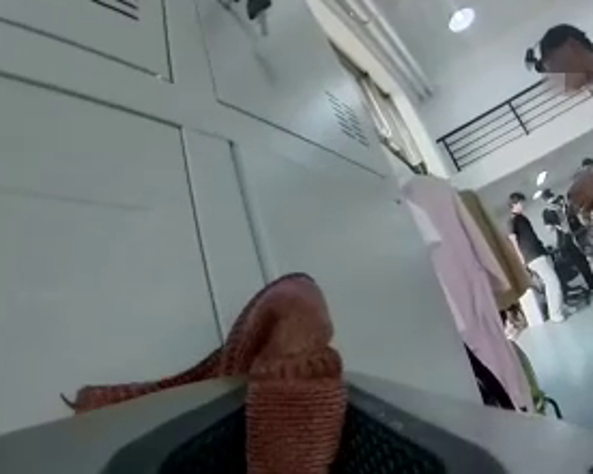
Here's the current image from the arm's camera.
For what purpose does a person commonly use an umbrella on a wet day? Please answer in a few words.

To stay dry in the rain

How far is the spot at <521, 69> located from the cloth located at <288, 410>? Give it in centimetres.

Around 615.6 cm.

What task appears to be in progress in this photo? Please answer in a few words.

Handling a reddish-brown knitted cloth item

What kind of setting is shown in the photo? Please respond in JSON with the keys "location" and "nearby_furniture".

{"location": "indoor room with a railing higher up", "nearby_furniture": "light grey cabinets or lockers"}

Which is closer to where the photo was taken from, the spot at <170, 82> or the spot at <123, 245>?

The spot at <123, 245>.

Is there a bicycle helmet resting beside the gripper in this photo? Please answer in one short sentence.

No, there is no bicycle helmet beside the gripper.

